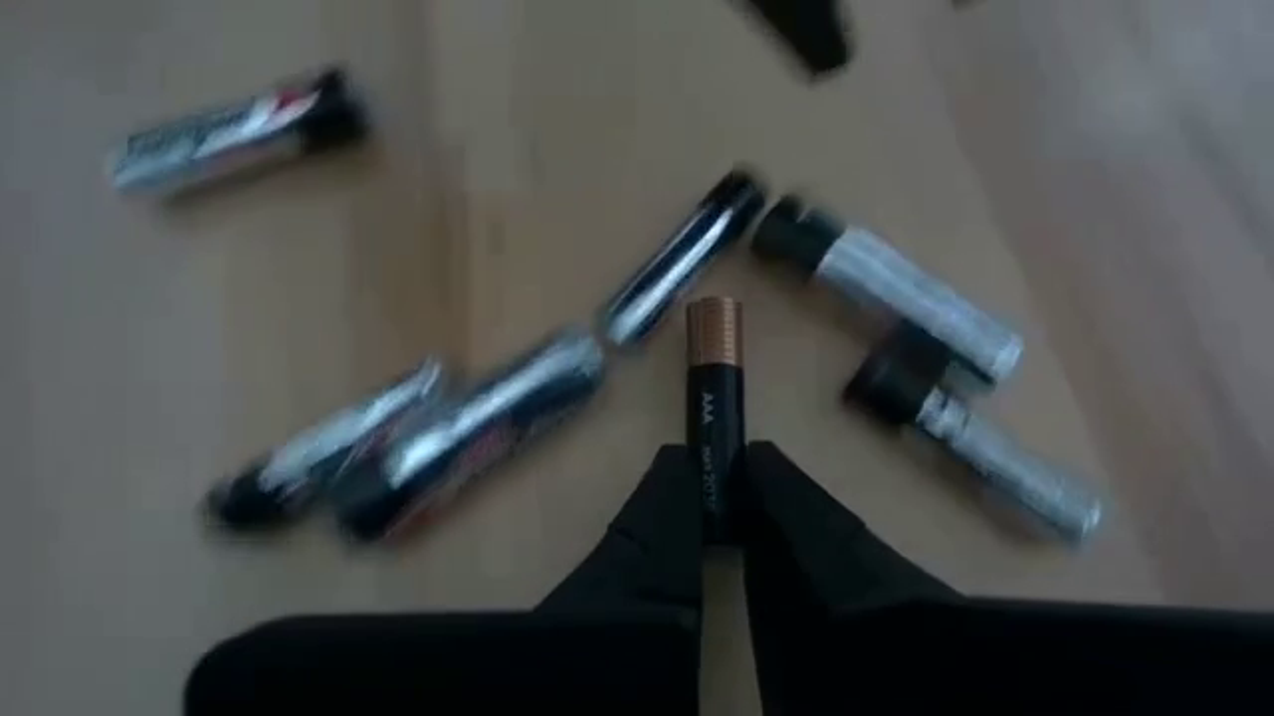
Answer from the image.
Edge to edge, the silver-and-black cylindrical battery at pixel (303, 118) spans 0.012 m.
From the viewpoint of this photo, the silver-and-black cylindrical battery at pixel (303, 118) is 0.125 m away.
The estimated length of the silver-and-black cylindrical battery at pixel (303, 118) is 0.048 m.
